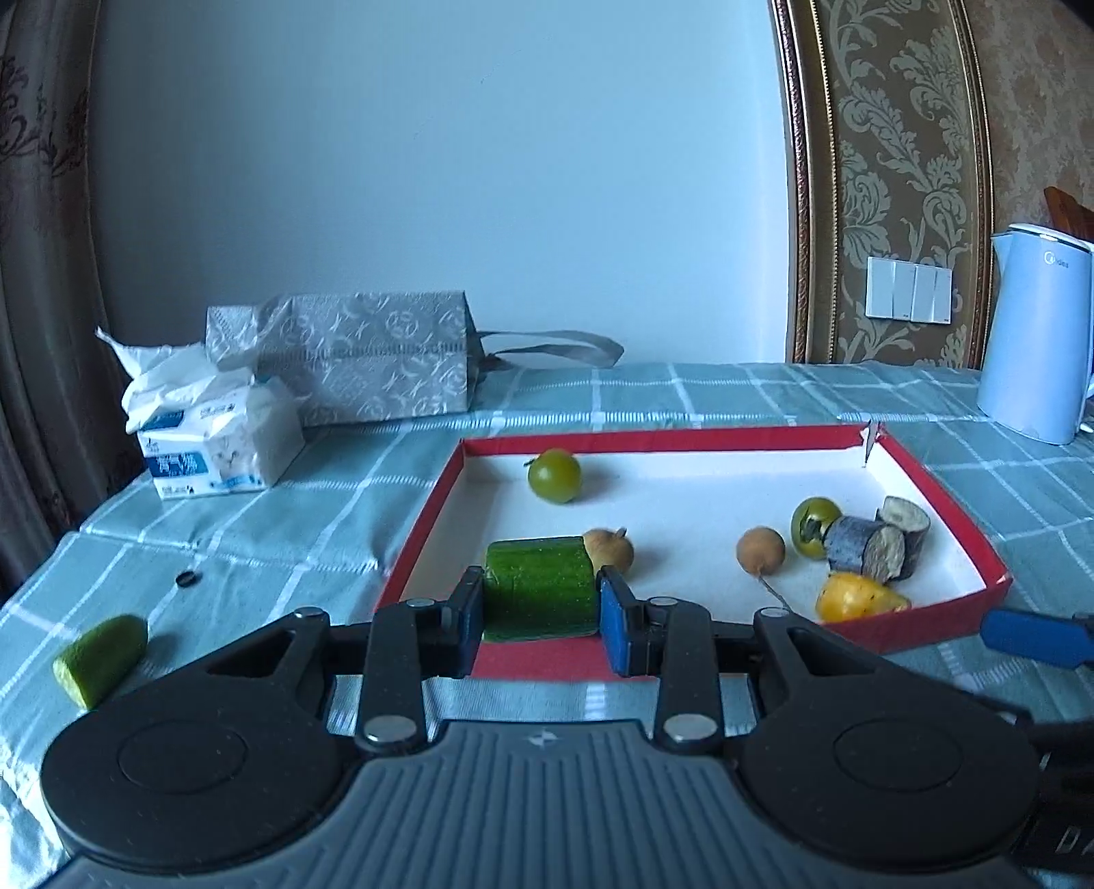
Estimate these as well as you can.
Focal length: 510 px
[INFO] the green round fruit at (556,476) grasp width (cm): 3.6
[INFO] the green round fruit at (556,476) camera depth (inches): 12.8
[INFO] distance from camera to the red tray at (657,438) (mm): 357
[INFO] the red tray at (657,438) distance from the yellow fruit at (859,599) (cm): 19.3
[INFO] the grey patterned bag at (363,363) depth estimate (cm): 47.8
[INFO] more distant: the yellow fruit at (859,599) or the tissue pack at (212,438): tissue pack
